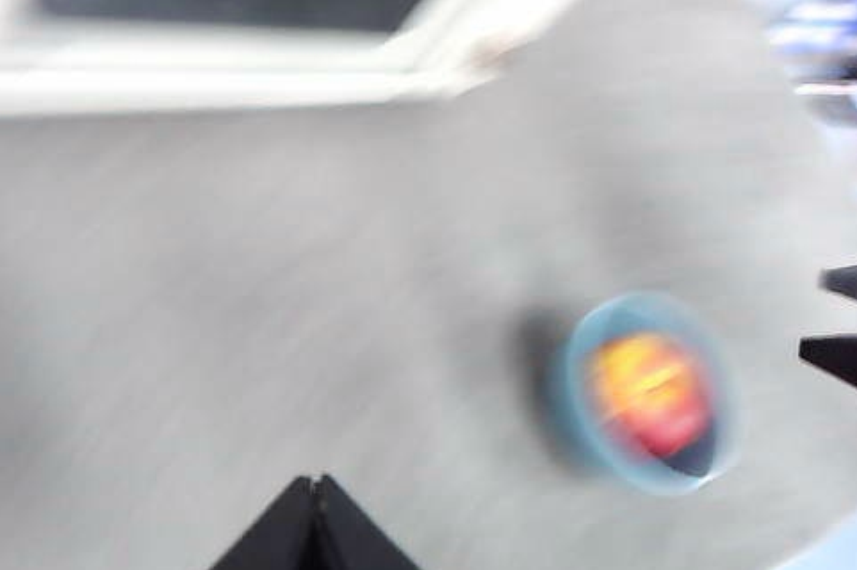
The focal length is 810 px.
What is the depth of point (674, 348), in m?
0.502
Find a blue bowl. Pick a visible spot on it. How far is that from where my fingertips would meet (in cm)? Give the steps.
Where the fingertips would meet: pixel (318, 533), depth ≈ 12.3 cm
Blue bowl: pixel (633, 312), depth ≈ 51.4 cm
Forward = object depth - fingertip depth = 51.4 - 12.3 = 39.1 cm
Right of the fingertips ≈ 20.2 cm
Down from the fingertips ≈ -4.7 cm
Distance = sqrt(forward^2 + right^2 + down^2) = sqrt(39.1^2 + 20.2^2 + (-4.7)^2) = 44.3 cm
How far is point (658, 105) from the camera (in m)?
0.705
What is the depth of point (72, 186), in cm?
42.2
